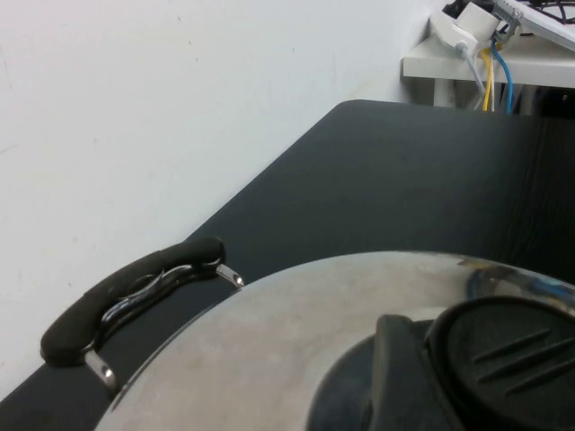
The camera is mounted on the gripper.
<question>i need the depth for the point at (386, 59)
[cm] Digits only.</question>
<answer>76.0</answer>
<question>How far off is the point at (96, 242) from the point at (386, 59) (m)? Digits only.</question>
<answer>0.503</answer>
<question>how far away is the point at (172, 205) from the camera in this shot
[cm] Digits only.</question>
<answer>48.9</answer>
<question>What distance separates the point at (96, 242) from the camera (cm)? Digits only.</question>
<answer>43.1</answer>
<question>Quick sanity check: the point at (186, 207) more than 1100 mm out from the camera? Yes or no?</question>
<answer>no</answer>
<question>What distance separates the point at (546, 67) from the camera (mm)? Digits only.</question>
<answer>721</answer>
